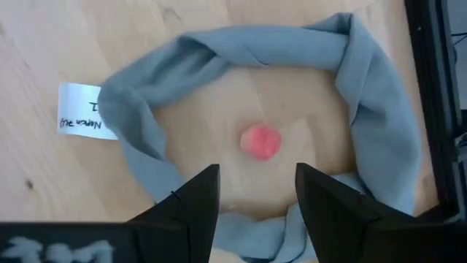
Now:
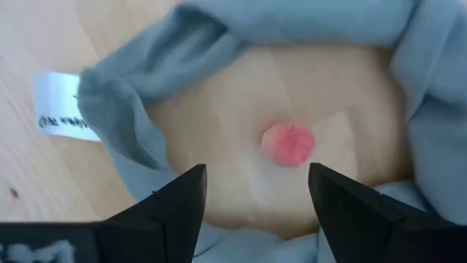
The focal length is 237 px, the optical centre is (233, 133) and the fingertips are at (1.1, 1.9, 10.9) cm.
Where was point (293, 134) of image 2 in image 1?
[265, 135]
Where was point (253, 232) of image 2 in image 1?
[235, 216]
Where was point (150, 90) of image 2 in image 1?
[156, 98]
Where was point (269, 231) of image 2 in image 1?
[247, 214]
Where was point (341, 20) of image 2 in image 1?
[298, 50]
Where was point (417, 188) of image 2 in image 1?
[359, 177]
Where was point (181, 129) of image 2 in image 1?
[177, 130]
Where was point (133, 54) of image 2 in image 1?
[141, 70]
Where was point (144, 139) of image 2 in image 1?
[150, 137]
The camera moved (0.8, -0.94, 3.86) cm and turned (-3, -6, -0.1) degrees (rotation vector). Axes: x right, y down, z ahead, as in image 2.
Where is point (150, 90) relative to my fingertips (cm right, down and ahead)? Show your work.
In image 1: (156, 98)
Lens distortion: small
Corrected for the turn = (156, 98) rotated by (3, 6, 0.1) degrees = (182, 86)
Parallax in x = 182 - 150 = 32 px
Pixels from centre = 182 - 233 = -51 px
Depth = (focal length * move right - pixels from centre * move ahead) / parallax = (237 * 0.8 - (-51) * 3.86) / 32 = (189.6 - (-196.86)) / 32 = 386.46 / 32 = 12.1 cm
Right of the camera = (x - centre x) * depth / focal length = (150 - 233) * 12.1 / 237 = -4.2 cm
Down from the camera = (y - centre y) * depth / focal length = (90 - 133) * 12.1 / 237 = -2.2 cm
Offset = (right, down, depth) - fingertips = (-4.2, -2.2, 12.1) - (1.1, 1.9, 10.9) = (-5.3, -4.1, 1.2) cm
Is that point where the fingertips would close? no
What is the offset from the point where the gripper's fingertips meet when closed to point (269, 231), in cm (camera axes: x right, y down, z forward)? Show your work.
In image 1: (247, 214)
Lens distortion: small
Corrected for the turn = (247, 214) rotated by (3, 6, 0.1) degrees = (272, 201)
Parallax in y = 201 - 231 = -30 px
Pixels from centre = 201 - 133 = 68 px
Depth = (focal length * move down - pixels from centre * move ahead) / parallax = (237 * (-0.94) - 68 * 3.86) / (-30) = (-222.78 - 262.48) / (-30) = -485.26 / (-30) = 16.2 cm
Right of the camera = (x - centre x) * depth / focal length = (269 - 233) * 16.2 / 237 = 2.5 cm
Down from the camera = (y - centre y) * depth / focal length = (231 - 133) * 16.2 / 237 = 6.7 cm
Offset = (right, down, depth) - fingertips = (2.5, 6.7, 16.2) - (1.1, 1.9, 10.9) = (1.4, 4.8, 5.3) cm
Is that point where the fingertips would close? no
